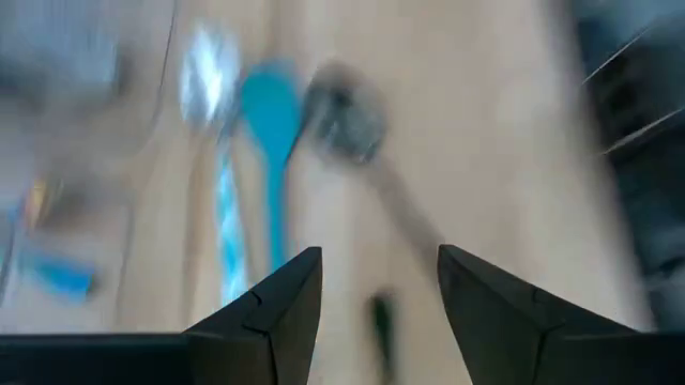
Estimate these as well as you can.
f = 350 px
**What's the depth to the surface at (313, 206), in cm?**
19.8 centimetres

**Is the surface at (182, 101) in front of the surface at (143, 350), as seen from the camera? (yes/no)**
no

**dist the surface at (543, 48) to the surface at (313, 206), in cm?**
17.3 centimetres

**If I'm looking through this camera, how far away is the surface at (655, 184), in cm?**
15.3 centimetres

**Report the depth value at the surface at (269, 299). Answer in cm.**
7.0 centimetres

